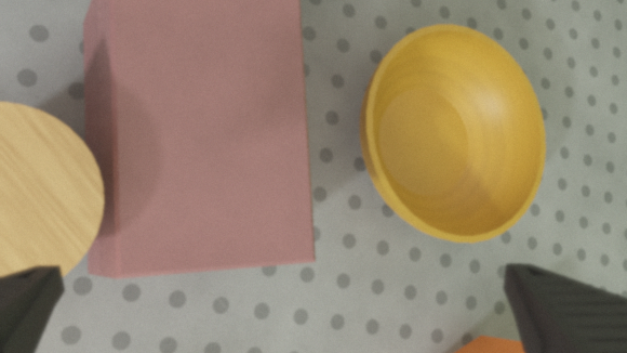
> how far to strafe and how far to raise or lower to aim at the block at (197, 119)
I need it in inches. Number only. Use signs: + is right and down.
-1.3, -0.2
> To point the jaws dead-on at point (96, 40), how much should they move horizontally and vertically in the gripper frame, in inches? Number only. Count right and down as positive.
-2.8, -0.9
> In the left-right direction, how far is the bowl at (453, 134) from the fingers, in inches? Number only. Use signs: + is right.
2.8
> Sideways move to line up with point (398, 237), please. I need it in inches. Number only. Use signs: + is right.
1.6
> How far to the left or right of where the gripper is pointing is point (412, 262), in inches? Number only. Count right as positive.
1.9
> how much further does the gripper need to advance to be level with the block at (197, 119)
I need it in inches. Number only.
3.1
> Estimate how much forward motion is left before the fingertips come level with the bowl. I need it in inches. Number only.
7.6
